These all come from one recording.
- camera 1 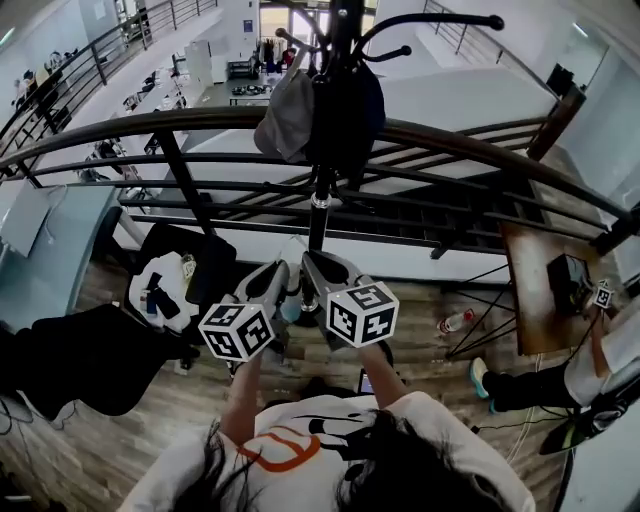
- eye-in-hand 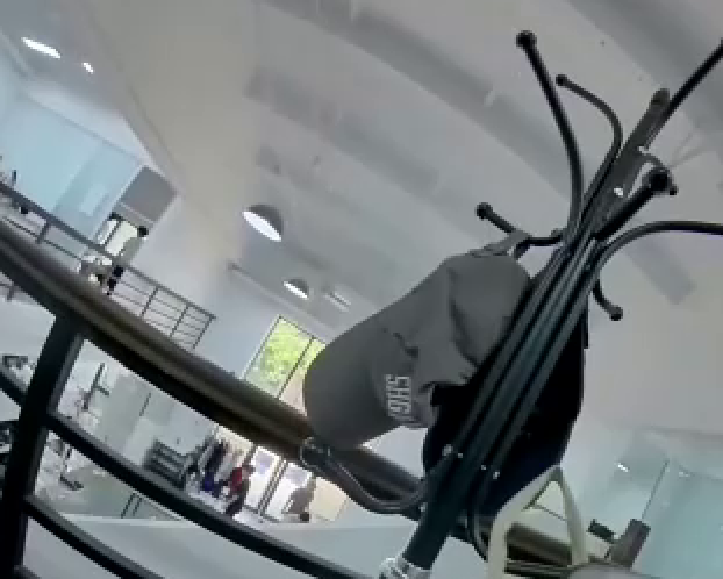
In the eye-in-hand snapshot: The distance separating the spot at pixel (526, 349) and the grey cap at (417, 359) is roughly 4 inches.
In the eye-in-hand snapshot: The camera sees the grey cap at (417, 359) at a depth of 11 inches.
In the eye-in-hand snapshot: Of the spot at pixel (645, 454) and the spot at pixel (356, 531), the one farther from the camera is the spot at pixel (645, 454).
